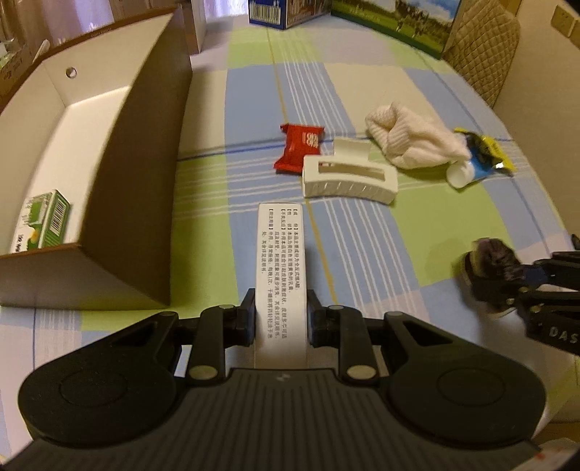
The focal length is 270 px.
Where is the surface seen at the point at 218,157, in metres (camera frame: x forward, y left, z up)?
(0.254, 0.064, 0.071)

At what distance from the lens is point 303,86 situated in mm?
313

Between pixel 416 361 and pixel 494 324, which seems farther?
pixel 494 324

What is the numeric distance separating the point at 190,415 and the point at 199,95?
341mm

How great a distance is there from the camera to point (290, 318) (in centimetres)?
11.9

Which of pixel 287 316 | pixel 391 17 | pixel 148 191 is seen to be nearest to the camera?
pixel 287 316

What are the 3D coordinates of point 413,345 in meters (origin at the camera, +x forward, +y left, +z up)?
(0.068, -0.038, -0.034)

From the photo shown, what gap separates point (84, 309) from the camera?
0.17m

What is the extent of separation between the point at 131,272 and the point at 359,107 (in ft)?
0.98

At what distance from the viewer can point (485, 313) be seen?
18.1 cm

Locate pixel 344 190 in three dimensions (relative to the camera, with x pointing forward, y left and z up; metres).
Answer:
(0.227, -0.053, 0.034)

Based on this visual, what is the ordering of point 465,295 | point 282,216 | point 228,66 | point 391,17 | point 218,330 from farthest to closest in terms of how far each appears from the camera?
point 391,17 > point 228,66 > point 465,295 > point 282,216 > point 218,330

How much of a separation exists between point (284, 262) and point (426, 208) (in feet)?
0.57

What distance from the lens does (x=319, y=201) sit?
23.3 cm

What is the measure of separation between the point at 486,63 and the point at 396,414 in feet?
3.09

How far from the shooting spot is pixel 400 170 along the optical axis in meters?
0.25

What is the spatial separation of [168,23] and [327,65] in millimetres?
239

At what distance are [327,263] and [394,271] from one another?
5.6 cm

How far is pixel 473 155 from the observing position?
25.9cm

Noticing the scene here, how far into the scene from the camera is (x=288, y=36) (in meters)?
0.39

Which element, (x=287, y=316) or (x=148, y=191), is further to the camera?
(x=148, y=191)

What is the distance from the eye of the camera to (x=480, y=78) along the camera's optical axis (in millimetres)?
578

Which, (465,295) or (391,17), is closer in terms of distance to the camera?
(465,295)
